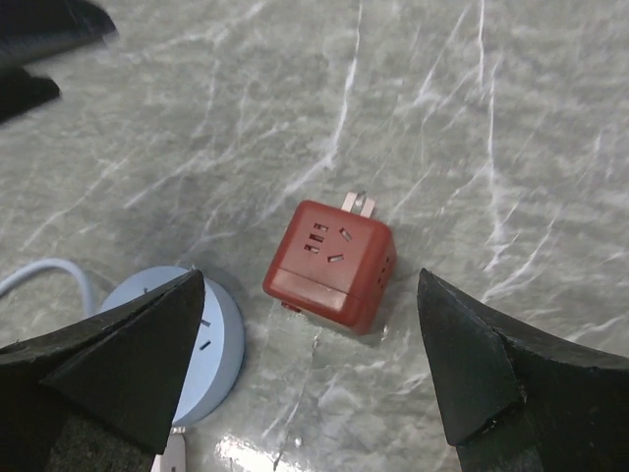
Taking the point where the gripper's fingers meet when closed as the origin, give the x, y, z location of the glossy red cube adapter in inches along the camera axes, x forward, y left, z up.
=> (2.0, -0.4, 0.1)
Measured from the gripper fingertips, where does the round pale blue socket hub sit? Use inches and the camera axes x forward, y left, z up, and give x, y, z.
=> (3.2, 2.2, -1.9)
